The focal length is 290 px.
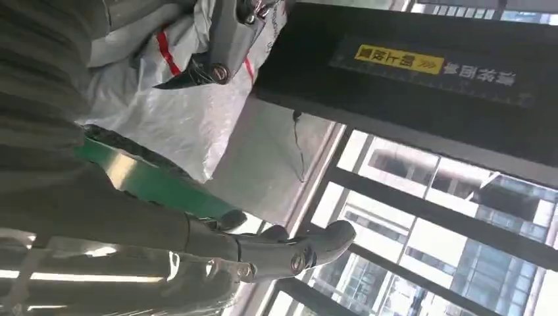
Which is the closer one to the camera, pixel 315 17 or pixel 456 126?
pixel 456 126

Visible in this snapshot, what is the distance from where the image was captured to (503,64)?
249 millimetres

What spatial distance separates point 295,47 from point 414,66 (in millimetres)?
133

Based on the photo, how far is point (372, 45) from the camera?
299mm

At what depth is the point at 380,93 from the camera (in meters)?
0.278

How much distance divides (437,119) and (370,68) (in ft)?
0.276

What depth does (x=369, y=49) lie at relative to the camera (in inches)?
11.76

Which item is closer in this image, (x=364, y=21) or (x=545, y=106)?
(x=545, y=106)

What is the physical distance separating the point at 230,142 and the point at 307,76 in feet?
0.395

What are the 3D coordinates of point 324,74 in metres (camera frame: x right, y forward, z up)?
(0.049, 0.307, 0.092)

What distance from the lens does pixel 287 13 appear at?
0.348 meters

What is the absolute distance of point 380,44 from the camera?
297mm

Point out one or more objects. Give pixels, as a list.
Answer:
- parcel (177,112)

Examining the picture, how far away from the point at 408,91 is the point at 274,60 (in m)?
0.155

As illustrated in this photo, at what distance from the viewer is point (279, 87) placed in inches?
12.71

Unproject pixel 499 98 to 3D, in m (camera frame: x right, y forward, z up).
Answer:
(0.188, 0.241, 0.053)

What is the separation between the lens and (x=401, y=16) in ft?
0.979
